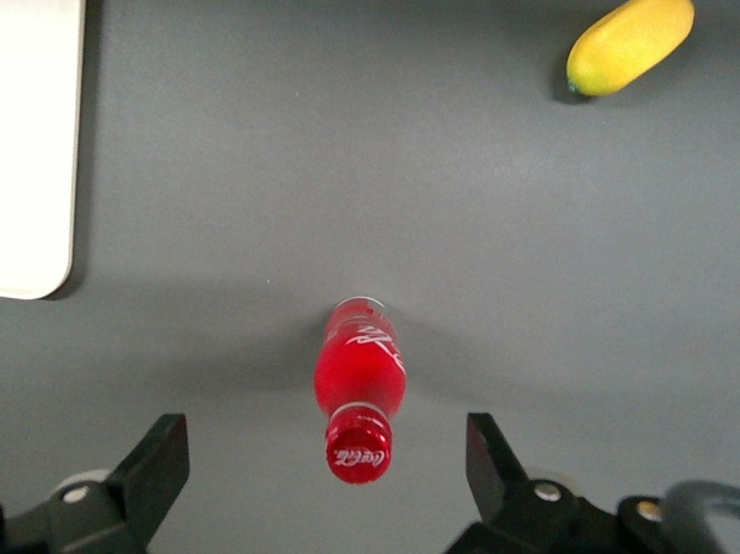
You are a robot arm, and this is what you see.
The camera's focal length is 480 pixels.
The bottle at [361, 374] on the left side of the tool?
nope
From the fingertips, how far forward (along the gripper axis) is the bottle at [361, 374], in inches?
2.6
